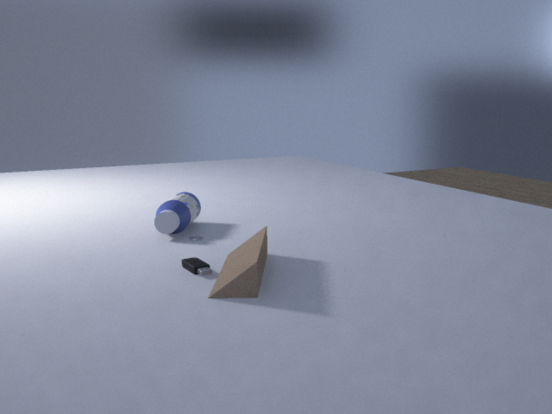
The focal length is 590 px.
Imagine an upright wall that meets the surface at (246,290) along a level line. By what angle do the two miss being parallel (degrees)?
0°
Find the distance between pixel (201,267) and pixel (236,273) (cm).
7.9 centimetres
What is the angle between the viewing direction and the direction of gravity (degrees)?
79°
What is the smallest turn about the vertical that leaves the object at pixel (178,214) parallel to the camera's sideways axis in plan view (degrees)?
85°
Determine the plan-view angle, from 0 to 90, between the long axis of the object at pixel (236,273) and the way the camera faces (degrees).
3°
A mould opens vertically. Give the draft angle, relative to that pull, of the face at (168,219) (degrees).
1°
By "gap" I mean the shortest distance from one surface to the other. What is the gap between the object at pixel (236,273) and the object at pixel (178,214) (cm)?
10.6 centimetres
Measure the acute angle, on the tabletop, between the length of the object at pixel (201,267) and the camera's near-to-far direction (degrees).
30°
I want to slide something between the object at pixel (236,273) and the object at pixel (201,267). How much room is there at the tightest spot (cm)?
0.7 centimetres
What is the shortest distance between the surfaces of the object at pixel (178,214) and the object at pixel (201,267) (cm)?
11.9 centimetres
